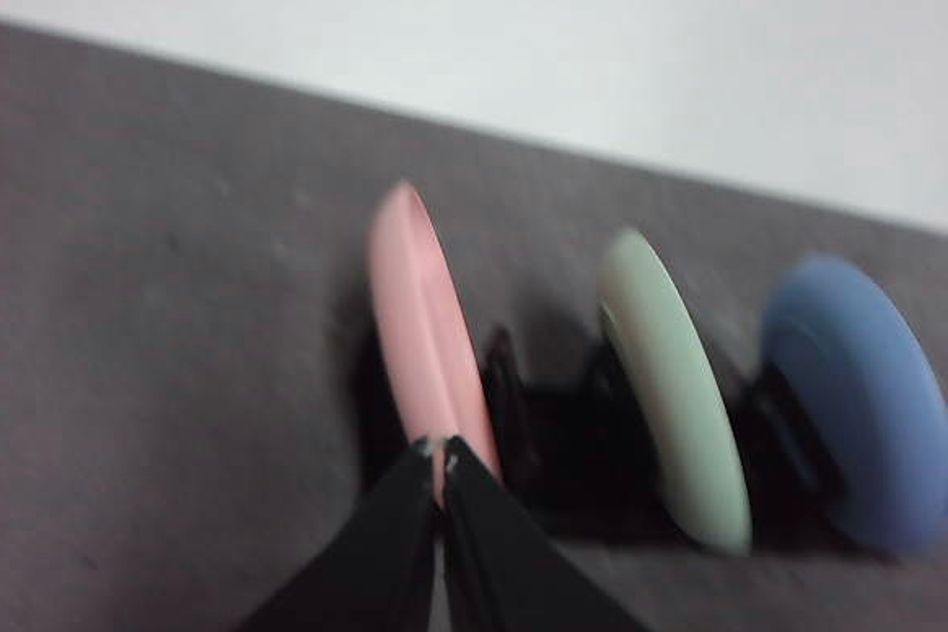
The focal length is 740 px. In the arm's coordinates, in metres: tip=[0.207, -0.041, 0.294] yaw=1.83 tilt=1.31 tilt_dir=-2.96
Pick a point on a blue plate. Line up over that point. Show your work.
Blue plate: pixel (841, 344)
Spot straight below the gripper: below the image
Gap right in the image: about 0.271 m
Gap up in the image: about 0.243 m
Image right, in the arm's axes = (cos(yaw), sin(yaw)) = (cos(1.83), sin(1.83)) = (-0.256, 0.967)
Image up, in the arm's axes = (-sin(yaw), cos(yaw)) = (-0.967, -0.256)
Move = gap right * image right + gap up * image up = 0.271 * (-0.256, 0.967) + 0.243 * (-0.967, -0.256) = (-0.304, 0.200) m
Goal = tip + move = (0.207, -0.041) + (-0.304, 0.200) = (-0.097, 0.159) m
Distance to move = sqrt((-0.304)^2 + 0.200^2) = 0.364 m
Lined up before the move (within 0.02 m)? 0.364 >= 0.02, so no
